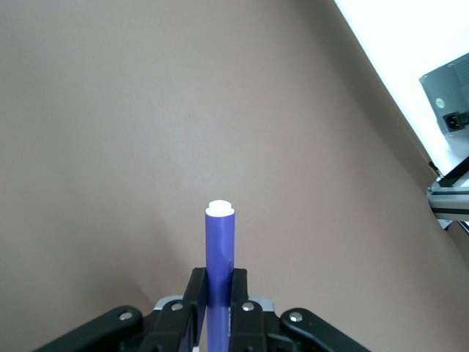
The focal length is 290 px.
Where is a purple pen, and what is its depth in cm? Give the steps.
Pixel: (218, 213)
Edge pixels: (207, 276), (231, 276)
Apparent size = 231 - 207 = 24 px
True size ≈ 1.3 cm
Depth = focal length · true size / apparent size = 290 · 1.3 / 24 = 15.7 cm
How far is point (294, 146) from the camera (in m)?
0.406
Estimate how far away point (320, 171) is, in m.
0.412
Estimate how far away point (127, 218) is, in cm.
35.3
